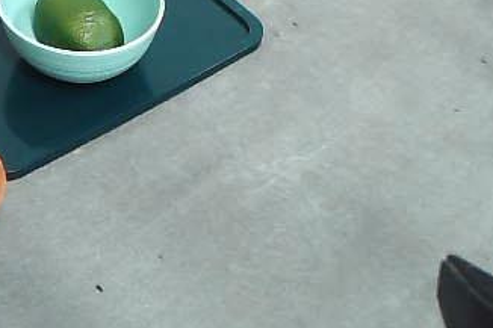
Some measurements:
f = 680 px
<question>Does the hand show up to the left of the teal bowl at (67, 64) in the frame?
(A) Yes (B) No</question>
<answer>(B) No</answer>
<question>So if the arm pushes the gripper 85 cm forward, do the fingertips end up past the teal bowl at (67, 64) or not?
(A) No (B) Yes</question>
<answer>(B) Yes</answer>
